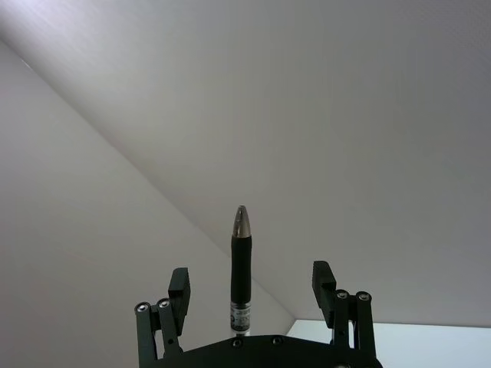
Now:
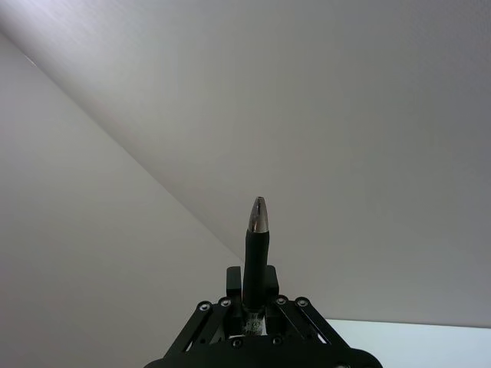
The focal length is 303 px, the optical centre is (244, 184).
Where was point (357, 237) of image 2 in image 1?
[347, 241]
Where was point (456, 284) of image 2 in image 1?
[438, 284]
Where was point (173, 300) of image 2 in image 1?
hidden
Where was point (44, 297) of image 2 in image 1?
[41, 300]
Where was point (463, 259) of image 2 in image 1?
[444, 261]
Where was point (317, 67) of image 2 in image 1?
[307, 83]
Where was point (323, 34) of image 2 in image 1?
[313, 54]
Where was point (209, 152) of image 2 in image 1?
[205, 159]
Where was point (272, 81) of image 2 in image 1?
[266, 94]
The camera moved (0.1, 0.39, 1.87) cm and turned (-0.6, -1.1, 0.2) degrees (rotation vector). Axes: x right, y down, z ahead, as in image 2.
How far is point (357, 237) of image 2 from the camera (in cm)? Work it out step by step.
Same point in image 1: (347, 241)
Lens distortion: small
Corrected for the turn = (347, 241) rotated by (0.6, 1.1, -0.2) degrees = (354, 238)
Disparity in x = 354 − 357 = -3 px, too small to triangulate
Depth ≈ 38.8 cm
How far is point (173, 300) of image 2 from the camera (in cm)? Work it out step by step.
Same point in image 1: hidden, so can't triangulate
Depth ≈ 75.6 cm
